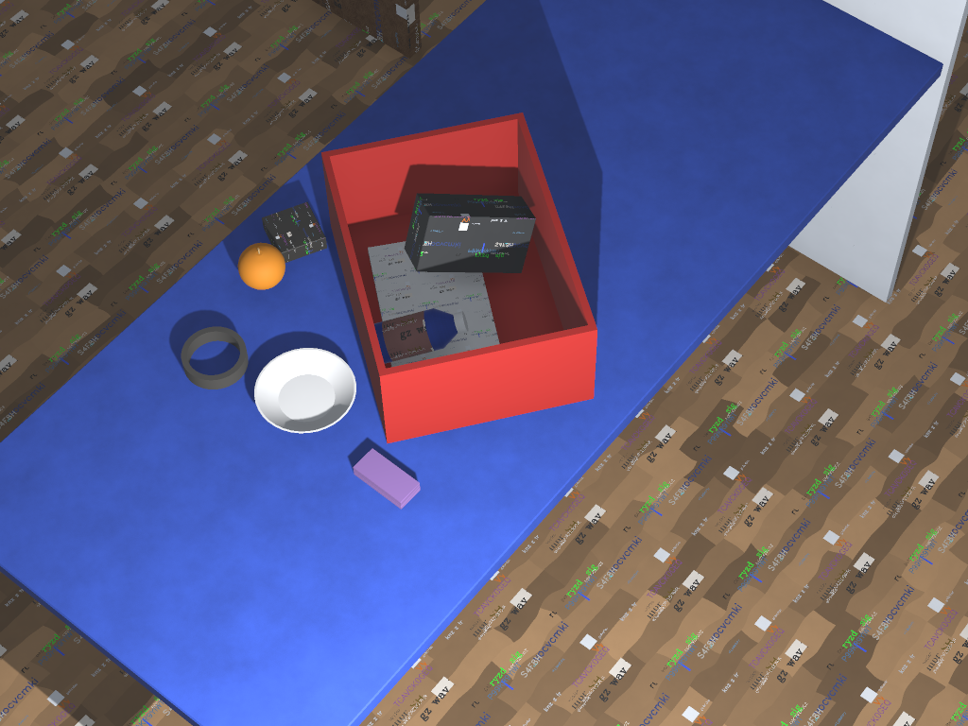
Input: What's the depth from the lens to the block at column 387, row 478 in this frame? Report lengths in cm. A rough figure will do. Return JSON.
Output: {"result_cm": 263}
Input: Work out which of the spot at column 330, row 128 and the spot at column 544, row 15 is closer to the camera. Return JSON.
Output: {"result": "spot at column 544, row 15"}
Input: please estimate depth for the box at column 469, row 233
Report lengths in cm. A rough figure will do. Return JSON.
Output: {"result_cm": 275}
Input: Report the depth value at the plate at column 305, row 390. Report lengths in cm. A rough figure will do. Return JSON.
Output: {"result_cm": 273}
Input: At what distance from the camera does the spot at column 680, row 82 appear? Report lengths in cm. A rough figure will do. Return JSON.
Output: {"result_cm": 306}
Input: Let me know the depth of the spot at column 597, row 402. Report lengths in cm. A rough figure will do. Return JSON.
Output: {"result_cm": 272}
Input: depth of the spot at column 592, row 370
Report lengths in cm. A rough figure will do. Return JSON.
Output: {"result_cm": 266}
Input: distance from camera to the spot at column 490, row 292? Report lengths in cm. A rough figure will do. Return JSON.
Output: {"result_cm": 283}
